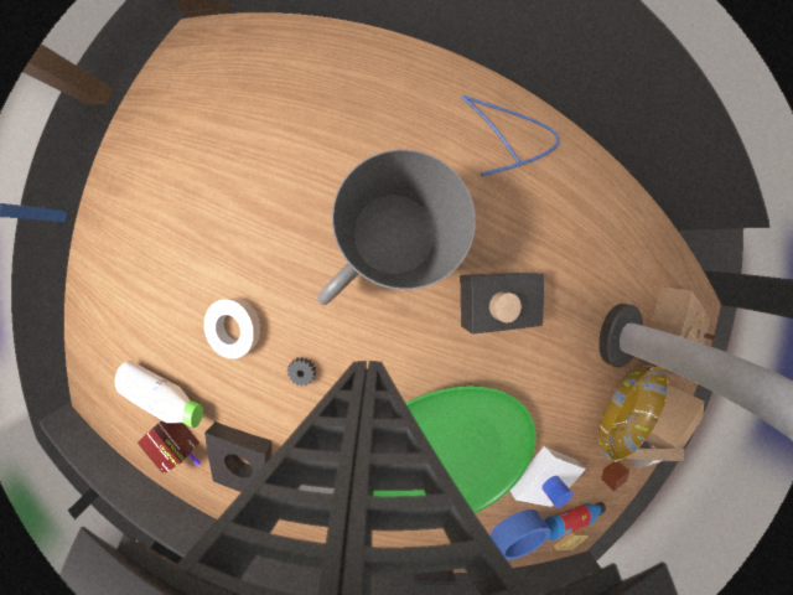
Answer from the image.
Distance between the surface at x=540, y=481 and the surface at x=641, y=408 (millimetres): 236 mm
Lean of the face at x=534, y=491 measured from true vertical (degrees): 89 degrees
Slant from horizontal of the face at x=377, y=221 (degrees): 0 degrees
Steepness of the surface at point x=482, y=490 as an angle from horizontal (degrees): 16 degrees
